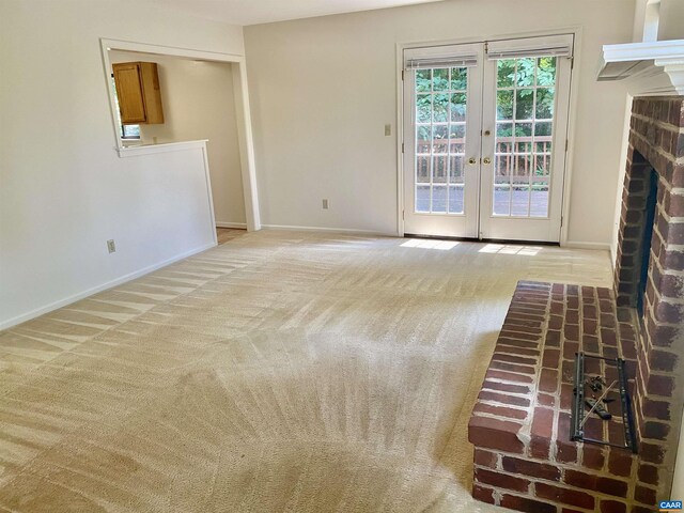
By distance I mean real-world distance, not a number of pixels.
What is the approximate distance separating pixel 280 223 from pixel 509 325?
4.12 meters

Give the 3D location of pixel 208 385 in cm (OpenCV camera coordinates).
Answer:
(-71, 68, 260)

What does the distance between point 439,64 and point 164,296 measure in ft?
11.3

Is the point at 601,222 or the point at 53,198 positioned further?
the point at 601,222

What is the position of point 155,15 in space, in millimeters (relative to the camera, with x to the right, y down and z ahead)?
(-1707, -2206, 4484)

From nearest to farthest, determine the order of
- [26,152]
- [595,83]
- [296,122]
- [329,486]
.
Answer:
[329,486], [26,152], [595,83], [296,122]

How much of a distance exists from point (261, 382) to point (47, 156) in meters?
2.51

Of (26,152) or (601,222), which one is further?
(601,222)

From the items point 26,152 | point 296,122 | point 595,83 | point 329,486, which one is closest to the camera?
point 329,486

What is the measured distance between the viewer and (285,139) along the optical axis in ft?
19.2

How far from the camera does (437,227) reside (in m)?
5.39

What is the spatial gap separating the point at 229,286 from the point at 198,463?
225cm

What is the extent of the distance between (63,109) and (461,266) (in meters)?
3.51

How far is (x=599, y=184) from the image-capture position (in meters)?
4.65

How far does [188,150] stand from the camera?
16.6ft

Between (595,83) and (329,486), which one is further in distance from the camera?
(595,83)

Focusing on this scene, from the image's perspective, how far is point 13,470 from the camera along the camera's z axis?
6.65ft

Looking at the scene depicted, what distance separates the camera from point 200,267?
4.74 meters

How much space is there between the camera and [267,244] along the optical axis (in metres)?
5.54

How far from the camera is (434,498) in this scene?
177cm

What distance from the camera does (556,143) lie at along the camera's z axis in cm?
469

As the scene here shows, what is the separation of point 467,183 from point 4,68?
4.05m

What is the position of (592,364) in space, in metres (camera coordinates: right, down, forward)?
(1.06, 0.46, 2.08)
